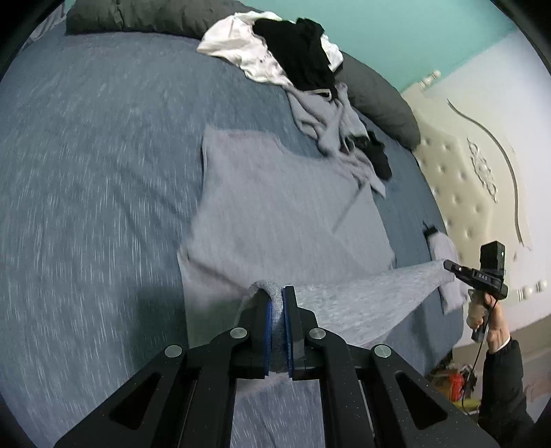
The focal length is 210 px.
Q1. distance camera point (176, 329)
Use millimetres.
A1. 196 mm

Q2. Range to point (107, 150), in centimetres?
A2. 20.5 cm

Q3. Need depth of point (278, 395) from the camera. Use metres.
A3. 0.219 m

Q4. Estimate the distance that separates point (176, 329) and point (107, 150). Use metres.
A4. 0.251 m

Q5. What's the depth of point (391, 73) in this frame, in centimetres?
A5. 88.2 cm

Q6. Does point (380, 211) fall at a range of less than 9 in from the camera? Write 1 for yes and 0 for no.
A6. 0

